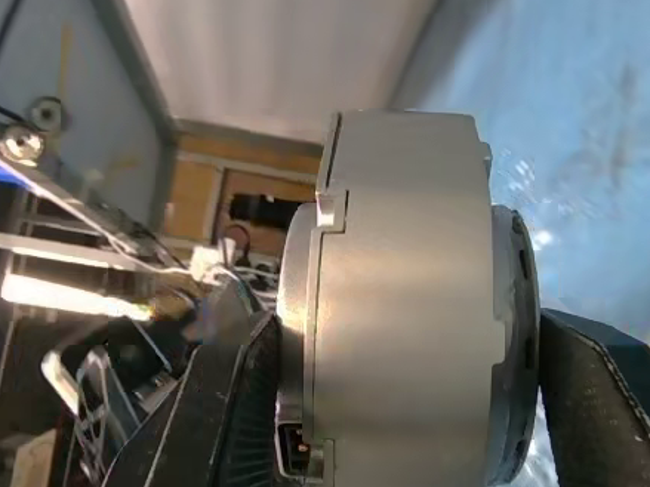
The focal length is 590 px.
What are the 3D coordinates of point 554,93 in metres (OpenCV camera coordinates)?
(0.125, -0.081, 0.317)

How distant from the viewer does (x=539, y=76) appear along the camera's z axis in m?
0.345

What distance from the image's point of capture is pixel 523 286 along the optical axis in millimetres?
96

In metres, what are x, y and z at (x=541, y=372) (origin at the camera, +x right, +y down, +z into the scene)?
(0.037, 0.022, 0.096)

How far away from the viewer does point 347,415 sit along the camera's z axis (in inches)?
3.36

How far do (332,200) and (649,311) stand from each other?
0.154 metres

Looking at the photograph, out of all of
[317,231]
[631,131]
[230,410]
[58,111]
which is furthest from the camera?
[58,111]

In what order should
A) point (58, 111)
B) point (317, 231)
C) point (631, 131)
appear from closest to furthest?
point (317, 231) → point (631, 131) → point (58, 111)

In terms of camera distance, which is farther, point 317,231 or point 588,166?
point 588,166

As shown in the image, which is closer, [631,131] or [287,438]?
[287,438]

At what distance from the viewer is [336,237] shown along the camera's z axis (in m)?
0.093

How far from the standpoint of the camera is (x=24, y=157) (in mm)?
565

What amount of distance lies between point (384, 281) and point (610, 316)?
0.551 feet

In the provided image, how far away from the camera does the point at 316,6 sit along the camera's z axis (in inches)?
34.38

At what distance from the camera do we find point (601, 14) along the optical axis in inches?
11.10

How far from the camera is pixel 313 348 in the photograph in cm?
8.7

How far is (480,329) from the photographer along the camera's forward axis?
0.274 ft

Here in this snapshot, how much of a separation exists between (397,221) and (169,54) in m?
1.052

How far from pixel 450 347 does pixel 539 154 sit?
0.869ft

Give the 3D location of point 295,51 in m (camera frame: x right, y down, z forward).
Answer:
(-0.048, -0.321, 1.000)

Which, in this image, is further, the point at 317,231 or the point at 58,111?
the point at 58,111

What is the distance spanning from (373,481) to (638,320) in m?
0.155

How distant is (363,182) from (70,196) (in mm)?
763
